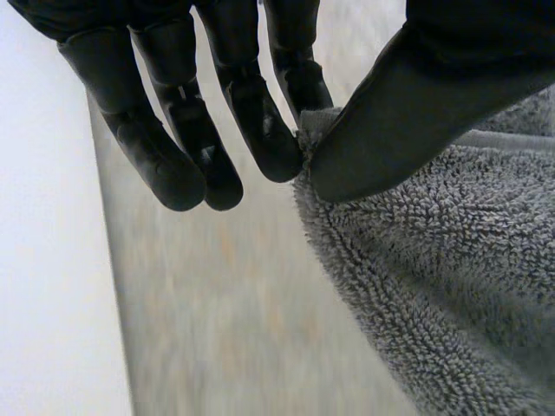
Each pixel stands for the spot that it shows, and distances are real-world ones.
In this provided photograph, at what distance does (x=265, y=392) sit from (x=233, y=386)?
5.3cm

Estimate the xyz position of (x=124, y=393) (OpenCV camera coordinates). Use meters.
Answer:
(-0.244, 0.289, 0.534)

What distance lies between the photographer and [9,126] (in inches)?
20.37

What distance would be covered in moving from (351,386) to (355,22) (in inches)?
30.05

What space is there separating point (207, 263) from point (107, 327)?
0.622ft

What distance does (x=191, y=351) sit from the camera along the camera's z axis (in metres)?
0.574

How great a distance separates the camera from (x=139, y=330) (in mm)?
593

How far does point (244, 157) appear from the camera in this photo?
2.255ft

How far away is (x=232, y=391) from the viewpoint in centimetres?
54.7

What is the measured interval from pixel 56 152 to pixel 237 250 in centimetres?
36.4

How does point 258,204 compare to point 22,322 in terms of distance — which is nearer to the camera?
point 22,322

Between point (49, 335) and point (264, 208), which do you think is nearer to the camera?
point (49, 335)

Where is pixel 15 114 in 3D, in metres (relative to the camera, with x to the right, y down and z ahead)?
(-0.421, -0.154, 0.540)

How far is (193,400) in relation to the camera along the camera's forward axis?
0.548 metres

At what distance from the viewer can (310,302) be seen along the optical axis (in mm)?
579

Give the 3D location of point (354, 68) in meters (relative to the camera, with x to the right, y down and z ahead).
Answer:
(0.167, -0.312, 0.744)

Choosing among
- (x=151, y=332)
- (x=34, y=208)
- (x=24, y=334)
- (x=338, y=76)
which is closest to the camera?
(x=24, y=334)

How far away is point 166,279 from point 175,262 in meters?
0.035

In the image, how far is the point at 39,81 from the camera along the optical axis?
0.637 meters

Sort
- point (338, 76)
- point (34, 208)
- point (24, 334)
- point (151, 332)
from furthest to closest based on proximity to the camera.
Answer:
1. point (338, 76)
2. point (151, 332)
3. point (34, 208)
4. point (24, 334)

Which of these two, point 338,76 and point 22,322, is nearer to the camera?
point 22,322

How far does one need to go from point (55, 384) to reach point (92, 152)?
0.472 metres

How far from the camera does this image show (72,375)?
441 mm
